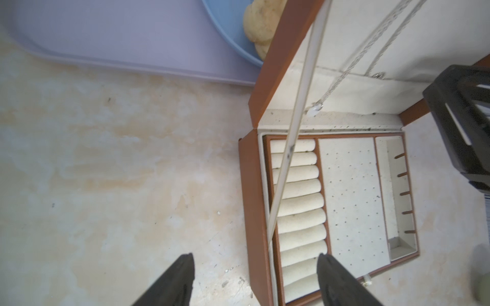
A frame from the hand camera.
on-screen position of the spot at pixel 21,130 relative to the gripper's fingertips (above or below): Above.
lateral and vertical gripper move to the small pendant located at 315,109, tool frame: 3 inches to the right, 2 inches up.
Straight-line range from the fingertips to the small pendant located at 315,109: 6 inches.
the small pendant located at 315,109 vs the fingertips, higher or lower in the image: Higher.
